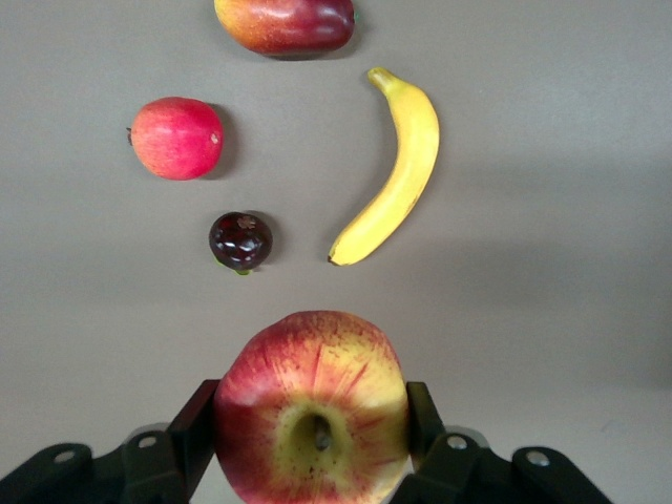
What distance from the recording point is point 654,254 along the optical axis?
0.415 meters

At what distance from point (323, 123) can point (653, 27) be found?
0.306 meters

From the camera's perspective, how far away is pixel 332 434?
0.427 feet

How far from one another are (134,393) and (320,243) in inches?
12.12

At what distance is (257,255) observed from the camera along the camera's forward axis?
0.396 meters

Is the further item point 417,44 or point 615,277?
point 615,277

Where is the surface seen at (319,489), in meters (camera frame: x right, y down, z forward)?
(-0.006, 0.073, 0.127)

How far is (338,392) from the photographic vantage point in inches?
4.97

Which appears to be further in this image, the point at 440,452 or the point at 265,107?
the point at 265,107

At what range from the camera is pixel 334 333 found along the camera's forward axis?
13.6 cm

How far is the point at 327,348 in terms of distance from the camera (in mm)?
131

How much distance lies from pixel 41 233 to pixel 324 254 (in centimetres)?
32.1

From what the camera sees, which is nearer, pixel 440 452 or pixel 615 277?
pixel 440 452

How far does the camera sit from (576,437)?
1.581 ft

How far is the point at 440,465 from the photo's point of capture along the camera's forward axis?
0.330ft

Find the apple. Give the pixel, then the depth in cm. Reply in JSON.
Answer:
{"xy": [313, 411], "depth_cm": 12.8}

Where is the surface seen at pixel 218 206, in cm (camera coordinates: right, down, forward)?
(-12.8, -5.3, 43.2)

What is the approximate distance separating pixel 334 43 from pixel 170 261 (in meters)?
0.284
